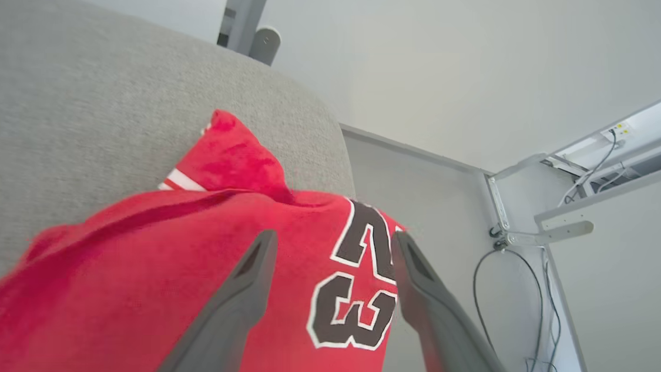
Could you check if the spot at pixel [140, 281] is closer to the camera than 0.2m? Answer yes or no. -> yes
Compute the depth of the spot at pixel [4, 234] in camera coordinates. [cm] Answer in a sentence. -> The spot at pixel [4, 234] appears at a camera distance of 14.4cm.
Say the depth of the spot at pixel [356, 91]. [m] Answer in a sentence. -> From the lens, the spot at pixel [356, 91] is about 0.682m away.
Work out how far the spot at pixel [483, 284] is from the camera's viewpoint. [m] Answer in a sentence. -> From where the picture was taken, the spot at pixel [483, 284] is about 0.835m away.
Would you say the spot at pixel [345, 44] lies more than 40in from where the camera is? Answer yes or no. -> no
